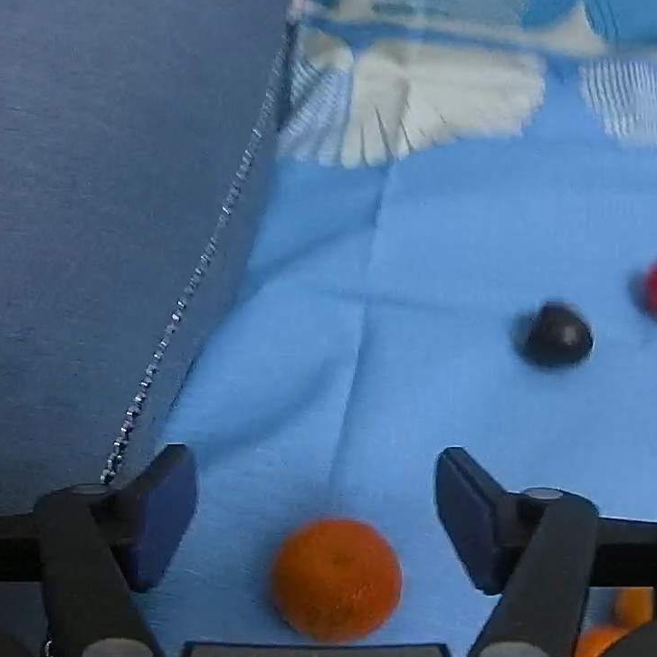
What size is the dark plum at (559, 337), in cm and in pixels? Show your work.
Actual span ≈ 2.6 cm
Edges: (545, 366), (574, 309)
Span in pixels = √((574 - 545)² + (366 - 309)²) = 64 px
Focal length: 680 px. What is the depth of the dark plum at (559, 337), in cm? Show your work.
Depth = focal length · actual span / span in pixels = 680 · 2.6 / 64 = 27.6 cm
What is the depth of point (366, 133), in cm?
39.6
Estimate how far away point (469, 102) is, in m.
0.420
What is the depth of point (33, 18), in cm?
16.4
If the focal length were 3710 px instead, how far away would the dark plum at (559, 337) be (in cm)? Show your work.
Depth = focal length · actual span / span in pixels = 3710 · 2.6 / 64 = 150.7 cm
